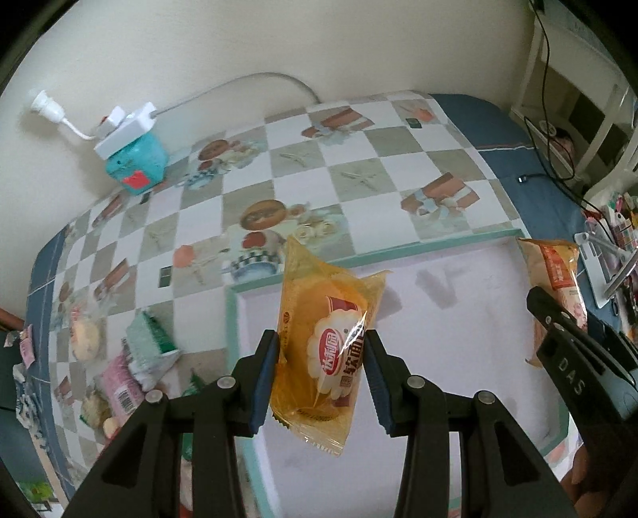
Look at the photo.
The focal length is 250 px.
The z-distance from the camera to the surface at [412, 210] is 241 millimeters.
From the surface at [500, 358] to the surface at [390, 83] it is 438 millimeters.
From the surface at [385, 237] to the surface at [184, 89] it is 359 millimeters.
